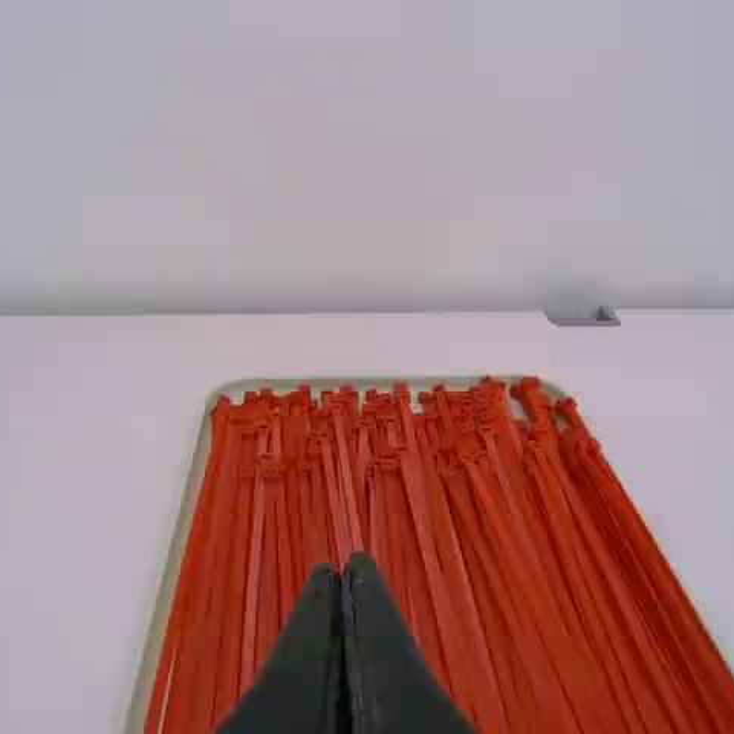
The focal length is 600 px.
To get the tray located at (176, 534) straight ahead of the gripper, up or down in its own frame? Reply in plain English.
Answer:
In the gripper frame, the vertical direction toward the tray located at (176, 534) is down.
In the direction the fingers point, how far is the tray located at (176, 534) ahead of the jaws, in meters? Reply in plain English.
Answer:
Only counting the approach direction, the tray located at (176, 534) is forward of the fingertip plane by 0.190 meters.
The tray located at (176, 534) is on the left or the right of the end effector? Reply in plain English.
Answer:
For alignment with the tray located at (176, 534), the direction of travel is left.
